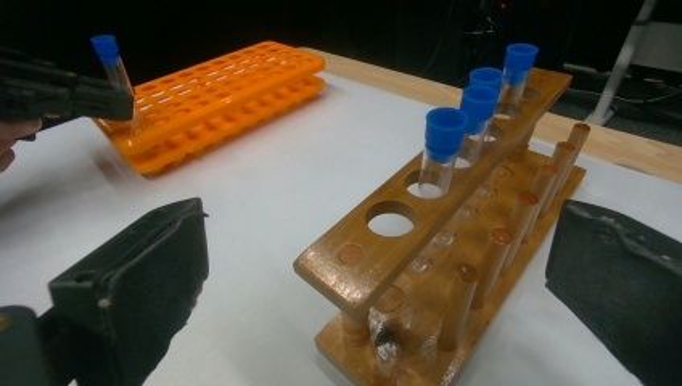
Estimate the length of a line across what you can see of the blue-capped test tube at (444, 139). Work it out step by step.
Physical size ≈ 4.2 cm
Edge pixels: (437, 197), (448, 107)
Size in pixels = √((448 − 437)² + (197 − 107)²) = 91 px
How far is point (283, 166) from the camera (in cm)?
34.0
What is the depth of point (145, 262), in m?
0.064
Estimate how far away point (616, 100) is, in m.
1.499
